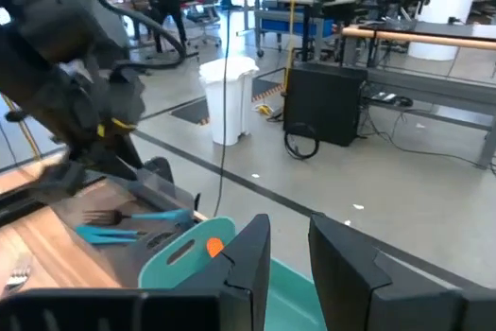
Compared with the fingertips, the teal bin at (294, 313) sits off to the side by 2.7 centimeters right.
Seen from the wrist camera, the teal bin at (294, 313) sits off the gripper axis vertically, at 24.1 centimeters down.
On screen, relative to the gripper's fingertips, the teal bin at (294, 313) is lower.
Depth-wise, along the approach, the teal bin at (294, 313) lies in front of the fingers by 19.5 centimeters.
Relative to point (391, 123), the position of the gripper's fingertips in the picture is lower.
